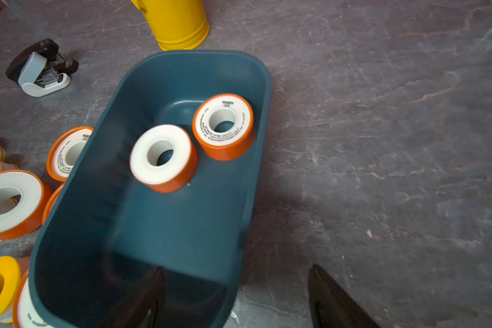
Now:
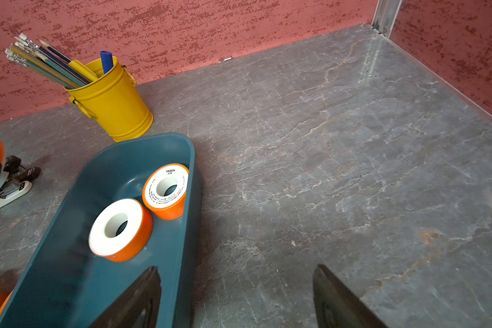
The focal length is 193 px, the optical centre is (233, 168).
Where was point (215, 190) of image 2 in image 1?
[278, 141]
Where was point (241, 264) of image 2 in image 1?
[300, 237]
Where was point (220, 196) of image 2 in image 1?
[284, 151]
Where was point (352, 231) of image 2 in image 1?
[453, 243]
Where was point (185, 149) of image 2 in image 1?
[258, 81]
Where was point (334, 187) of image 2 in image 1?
[441, 182]
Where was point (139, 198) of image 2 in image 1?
[188, 127]
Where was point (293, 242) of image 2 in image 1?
[369, 232]
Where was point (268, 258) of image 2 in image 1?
[334, 240]
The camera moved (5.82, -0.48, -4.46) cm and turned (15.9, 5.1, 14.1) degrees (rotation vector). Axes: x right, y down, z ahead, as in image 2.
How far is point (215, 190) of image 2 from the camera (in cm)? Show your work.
Match in image 1: (278, 141)
Lens distortion: small
Corrected for the turn = (278, 141) rotated by (-15.9, -5.1, -14.1) degrees = (259, 187)
Parallax in x = 259 - 215 = 44 px
Pixels from centre = 259 - 233 = 26 px
Depth = (focal length * move right - pixels from centre * move ahead) / parallax = (193 * 5.82 - 26 * (-4.46)) / 44 = (1123.26 - (-115.96)) / 44 = 1239.22 / 44 = 28.2 cm
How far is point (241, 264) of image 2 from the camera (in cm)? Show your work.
Match in image 1: (300, 237)
Lens distortion: small, but non-square pixels can throw off triangulation
Depth: about 21.1 cm
